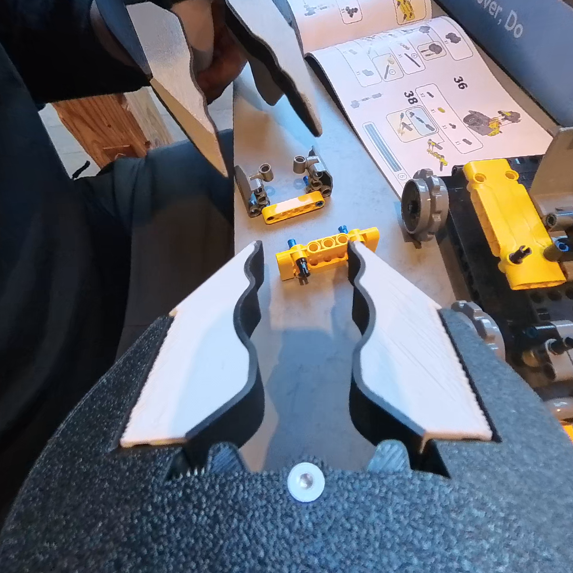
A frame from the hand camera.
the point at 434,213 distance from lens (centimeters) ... 15.9
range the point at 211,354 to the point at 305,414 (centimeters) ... 9.1
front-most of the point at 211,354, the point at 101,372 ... point at 211,354
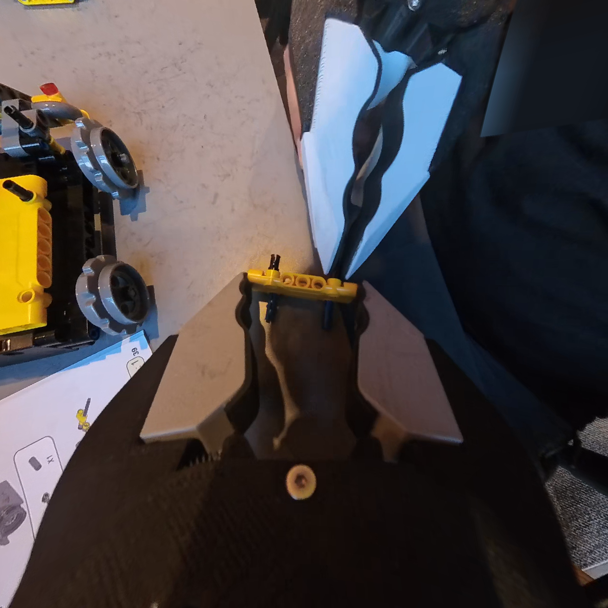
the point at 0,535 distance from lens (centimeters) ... 11.7
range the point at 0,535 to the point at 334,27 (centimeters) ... 26.4
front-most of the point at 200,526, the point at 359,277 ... point at 200,526
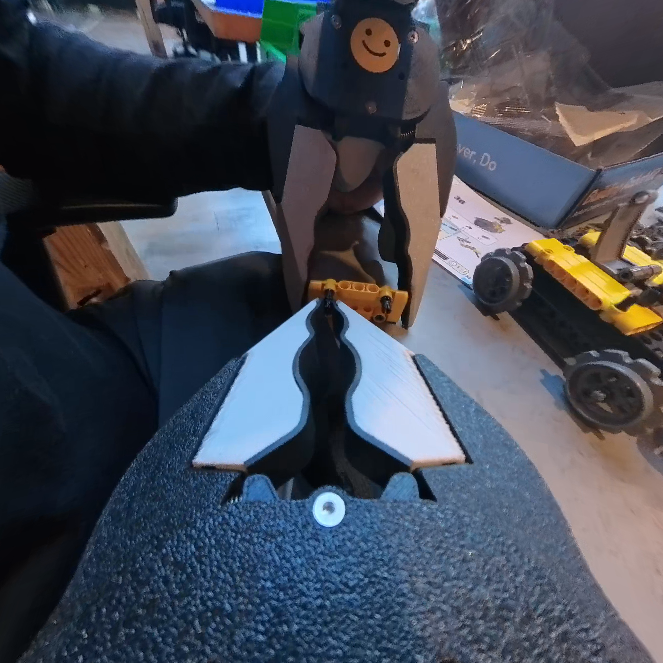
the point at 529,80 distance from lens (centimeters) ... 28.5
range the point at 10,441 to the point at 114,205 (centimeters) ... 24.4
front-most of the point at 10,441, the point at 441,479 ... point at 441,479
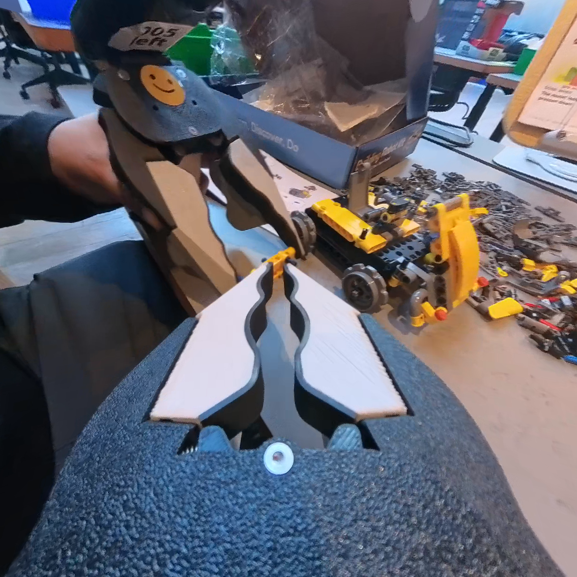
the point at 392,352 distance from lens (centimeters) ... 8.3
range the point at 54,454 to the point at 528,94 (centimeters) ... 68.7
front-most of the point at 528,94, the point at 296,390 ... point at 296,390
